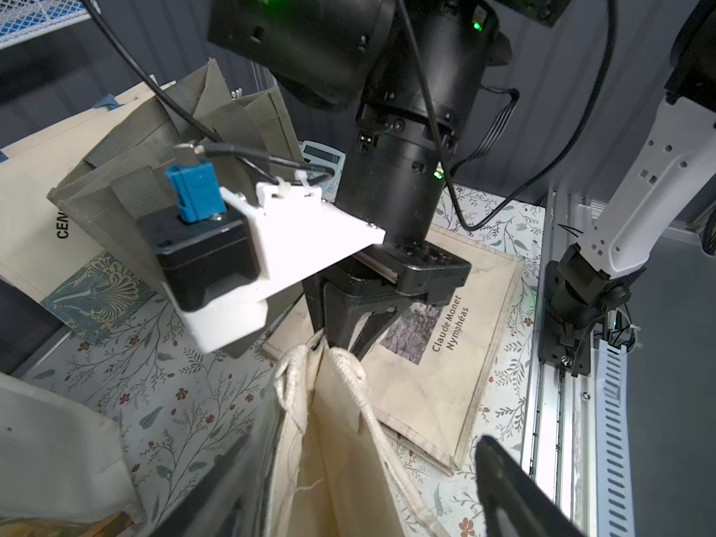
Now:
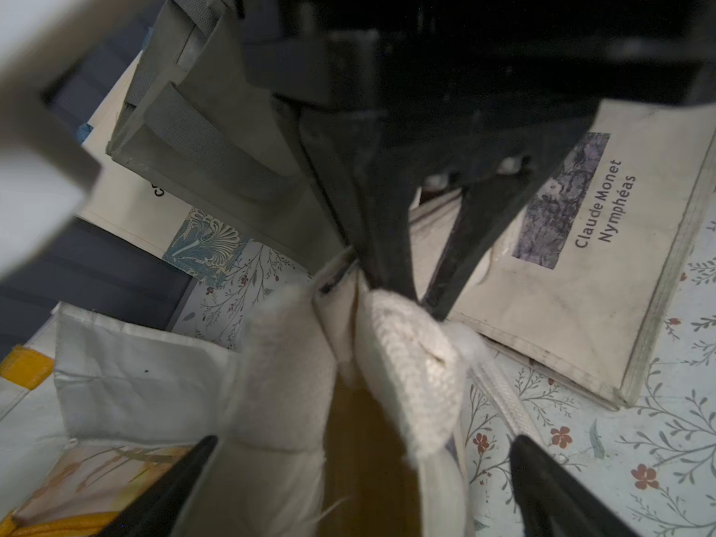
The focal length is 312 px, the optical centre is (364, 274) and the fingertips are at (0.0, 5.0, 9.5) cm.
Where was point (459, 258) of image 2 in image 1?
[365, 340]
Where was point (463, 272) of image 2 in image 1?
[366, 348]
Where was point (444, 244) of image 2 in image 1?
[360, 331]
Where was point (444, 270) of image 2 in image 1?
[358, 344]
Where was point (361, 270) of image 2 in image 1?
[326, 340]
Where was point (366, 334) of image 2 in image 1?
[327, 378]
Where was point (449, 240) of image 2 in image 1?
[362, 330]
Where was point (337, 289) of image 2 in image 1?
[318, 349]
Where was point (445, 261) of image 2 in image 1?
[359, 340]
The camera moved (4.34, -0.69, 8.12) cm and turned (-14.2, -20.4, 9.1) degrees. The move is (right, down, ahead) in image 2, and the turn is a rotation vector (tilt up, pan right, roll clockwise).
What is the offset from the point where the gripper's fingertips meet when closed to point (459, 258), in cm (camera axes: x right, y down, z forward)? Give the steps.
Same point in image 1: (365, 340)
Lens distortion: small, but non-square pixels can throw off triangulation
Depth ≈ 9.2 cm
Right of the camera = (x - centre x) · depth / focal length = (459 - 364) · 9.2 / 312 = 2.8 cm
Down from the camera = (y - centre y) · depth / focal length = (258 - 274) · 9.2 / 312 = -0.5 cm
Offset = (right, down, depth) - fingertips = (2.8, -0.5, 9.2) - (0.0, 5.0, 9.5) = (2.8, -5.5, -0.3) cm
Between the fingers? no
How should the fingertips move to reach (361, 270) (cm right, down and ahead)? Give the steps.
Same point in image 1: (326, 340)
Lens distortion: small
Corrected for the turn = (326, 340) rotated by (14.2, 20.4, -9.1) degrees = (443, 258)
Disparity in x = 443 - 361 = 82 px
Pixels from centre = 443 - 364 = 79 px
Depth = (focal length · move right - pixels from centre · move ahead) / disparity = (312 · 4.34 - 79 · 8.12) / 82 = (1354.08 - 641.48) / 82 = 712.6 / 82 = 8.7 cm
Right of the camera = (x - centre x) · depth / focal length = (361 - 364) · 8.7 / 312 = -0.1 cm
Down from the camera = (y - centre y) · depth / focal length = (270 - 274) · 8.7 / 312 = -0.1 cm
Offset = (right, down, depth) - fingertips = (-0.1, -0.1, 8.7) - (0.0, 5.0, 9.5) = (-0.1, -5.1, -0.8) cm
Between the fingers? no
